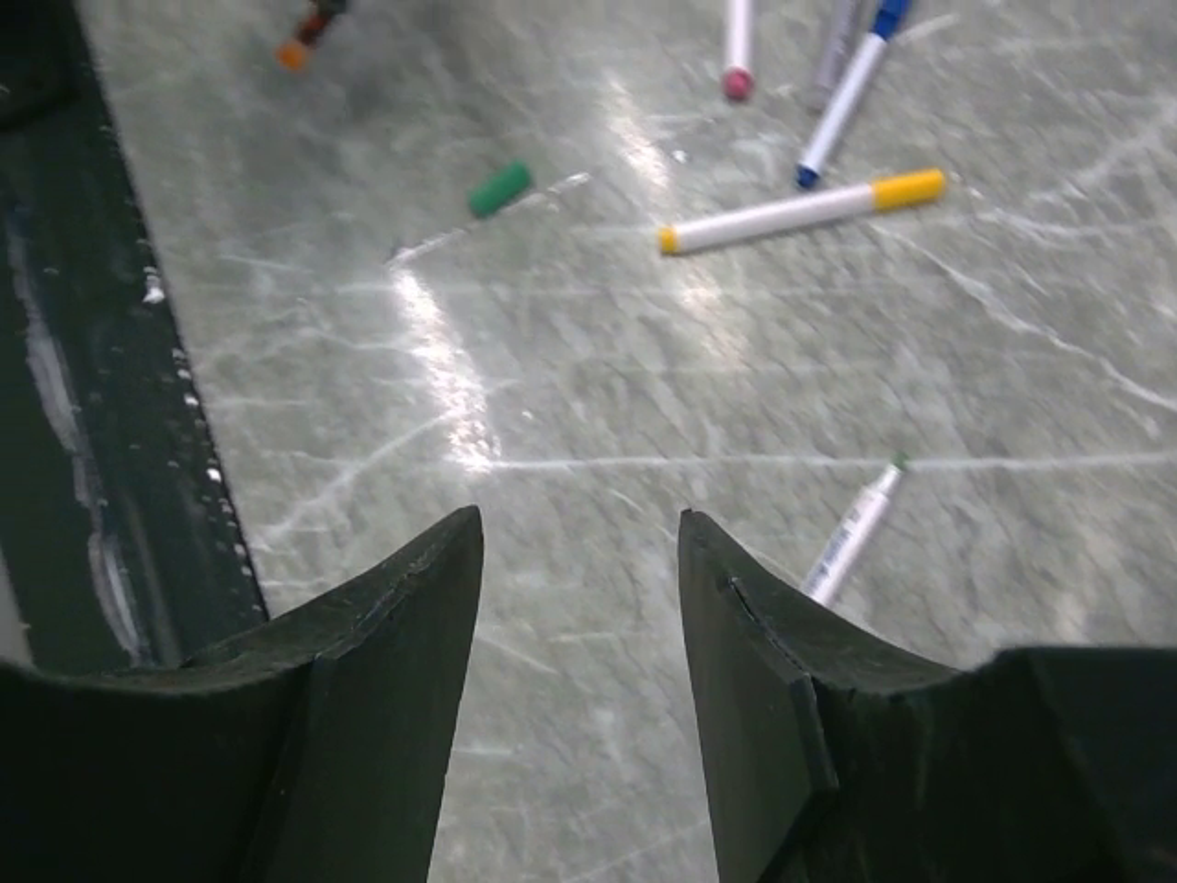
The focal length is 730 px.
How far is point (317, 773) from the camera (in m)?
0.069
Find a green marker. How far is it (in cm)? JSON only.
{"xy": [508, 183], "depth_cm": 33.1}
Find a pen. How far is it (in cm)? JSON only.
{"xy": [865, 516], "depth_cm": 29.5}
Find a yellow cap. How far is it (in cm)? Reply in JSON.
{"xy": [913, 188], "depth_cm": 30.6}
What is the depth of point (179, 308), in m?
0.353
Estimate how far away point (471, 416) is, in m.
0.329
